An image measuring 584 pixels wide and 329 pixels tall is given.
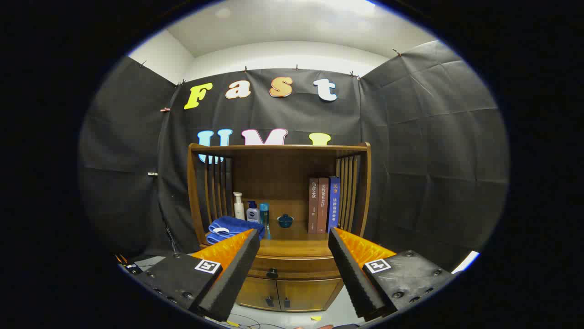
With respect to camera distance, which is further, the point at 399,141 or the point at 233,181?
the point at 399,141

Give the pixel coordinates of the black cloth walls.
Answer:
(433, 151)

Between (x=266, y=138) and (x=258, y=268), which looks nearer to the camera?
(x=258, y=268)

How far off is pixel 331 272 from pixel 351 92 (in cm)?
149.0

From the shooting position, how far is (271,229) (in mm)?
609

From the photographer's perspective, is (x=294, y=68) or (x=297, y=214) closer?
(x=297, y=214)

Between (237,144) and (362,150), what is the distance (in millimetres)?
932

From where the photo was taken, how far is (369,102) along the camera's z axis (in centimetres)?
104.6

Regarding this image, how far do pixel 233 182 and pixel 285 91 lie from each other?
37.80 inches

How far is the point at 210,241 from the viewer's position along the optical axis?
1.302 ft

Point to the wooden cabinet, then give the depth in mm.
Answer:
(278, 183), 733 mm

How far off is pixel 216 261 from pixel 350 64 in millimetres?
1871

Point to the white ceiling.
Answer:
(292, 27)

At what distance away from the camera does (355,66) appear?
3.737ft

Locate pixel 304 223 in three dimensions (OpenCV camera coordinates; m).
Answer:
(0.041, 0.295, 0.691)

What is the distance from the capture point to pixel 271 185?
73.3cm

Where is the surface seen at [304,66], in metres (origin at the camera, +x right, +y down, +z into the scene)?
(0.089, -1.193, 1.133)

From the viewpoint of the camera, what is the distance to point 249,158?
28.84 inches

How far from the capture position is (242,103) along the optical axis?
107.5 cm

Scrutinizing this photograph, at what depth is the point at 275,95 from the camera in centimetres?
110.2
